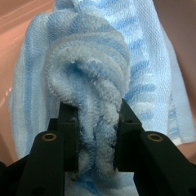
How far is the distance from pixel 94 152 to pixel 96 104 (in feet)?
0.075

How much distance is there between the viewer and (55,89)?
86 mm

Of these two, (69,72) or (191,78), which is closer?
(69,72)

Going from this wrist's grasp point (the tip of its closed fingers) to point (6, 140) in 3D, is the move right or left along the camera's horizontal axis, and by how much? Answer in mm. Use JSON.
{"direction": "left", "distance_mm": 87}

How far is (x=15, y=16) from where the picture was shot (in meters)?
0.188

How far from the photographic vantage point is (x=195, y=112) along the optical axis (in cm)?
18.1

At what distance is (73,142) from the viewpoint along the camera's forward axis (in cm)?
7.7

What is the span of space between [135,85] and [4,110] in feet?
0.432

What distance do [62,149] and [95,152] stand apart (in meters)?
0.026

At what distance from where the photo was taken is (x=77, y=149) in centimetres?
7.9

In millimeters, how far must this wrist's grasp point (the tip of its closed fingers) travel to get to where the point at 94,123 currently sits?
30

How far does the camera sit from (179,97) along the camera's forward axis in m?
0.171

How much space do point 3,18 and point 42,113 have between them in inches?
5.39

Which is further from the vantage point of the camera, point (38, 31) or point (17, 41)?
point (17, 41)

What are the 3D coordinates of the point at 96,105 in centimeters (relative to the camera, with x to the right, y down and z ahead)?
(-0.1, 0.4, 8.5)

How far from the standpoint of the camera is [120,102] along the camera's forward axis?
89mm

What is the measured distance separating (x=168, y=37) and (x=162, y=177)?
139 millimetres

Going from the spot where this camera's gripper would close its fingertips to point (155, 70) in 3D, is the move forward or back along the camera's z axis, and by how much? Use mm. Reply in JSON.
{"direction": "forward", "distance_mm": 19}

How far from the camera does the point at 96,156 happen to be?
0.084 m

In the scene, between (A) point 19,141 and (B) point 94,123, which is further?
(A) point 19,141

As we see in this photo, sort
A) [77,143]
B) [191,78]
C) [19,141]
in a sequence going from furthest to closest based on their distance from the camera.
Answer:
[191,78], [19,141], [77,143]

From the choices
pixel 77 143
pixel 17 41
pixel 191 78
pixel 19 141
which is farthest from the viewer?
pixel 17 41

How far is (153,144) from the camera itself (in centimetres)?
7.0

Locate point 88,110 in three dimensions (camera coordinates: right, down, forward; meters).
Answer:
(-0.005, 0.006, 0.084)

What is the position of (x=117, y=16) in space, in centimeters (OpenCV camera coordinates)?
(1.5, -6.2, 13.7)

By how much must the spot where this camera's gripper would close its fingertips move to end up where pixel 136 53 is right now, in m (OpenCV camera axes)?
(0.031, -0.039, 0.015)
